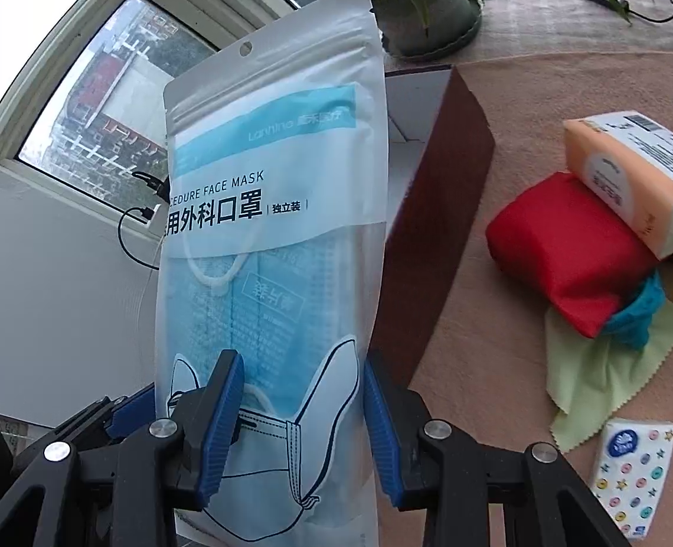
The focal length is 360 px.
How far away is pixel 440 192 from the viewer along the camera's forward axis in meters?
0.24

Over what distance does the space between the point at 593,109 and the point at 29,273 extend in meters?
0.64

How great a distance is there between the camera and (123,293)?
433 millimetres

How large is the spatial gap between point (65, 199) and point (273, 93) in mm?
414

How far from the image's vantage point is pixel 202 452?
0.230 feet

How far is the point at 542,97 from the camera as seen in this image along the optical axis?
0.929 feet

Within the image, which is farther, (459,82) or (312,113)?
(459,82)

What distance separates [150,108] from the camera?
0.49 meters

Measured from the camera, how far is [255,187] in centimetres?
12.4

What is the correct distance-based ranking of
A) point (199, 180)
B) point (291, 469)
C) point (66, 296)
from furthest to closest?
point (66, 296) > point (199, 180) > point (291, 469)

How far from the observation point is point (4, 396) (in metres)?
0.30

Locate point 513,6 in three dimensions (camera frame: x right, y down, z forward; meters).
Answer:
(0.241, -0.338, 0.337)

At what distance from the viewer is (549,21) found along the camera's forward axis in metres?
0.30

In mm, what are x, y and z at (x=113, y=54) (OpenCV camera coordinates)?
(-346, -353, 423)

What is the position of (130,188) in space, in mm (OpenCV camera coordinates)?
(-320, -134, 495)

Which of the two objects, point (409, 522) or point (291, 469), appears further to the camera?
point (409, 522)

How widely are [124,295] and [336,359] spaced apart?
1.424ft

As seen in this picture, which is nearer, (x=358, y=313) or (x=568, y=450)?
(x=358, y=313)

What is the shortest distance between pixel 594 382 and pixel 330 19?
256mm

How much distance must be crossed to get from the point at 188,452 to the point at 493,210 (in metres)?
0.29

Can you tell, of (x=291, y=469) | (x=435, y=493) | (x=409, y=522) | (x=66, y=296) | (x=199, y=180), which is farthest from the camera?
(x=66, y=296)

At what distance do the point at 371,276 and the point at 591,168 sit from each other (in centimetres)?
18.5

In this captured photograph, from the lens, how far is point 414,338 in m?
0.26
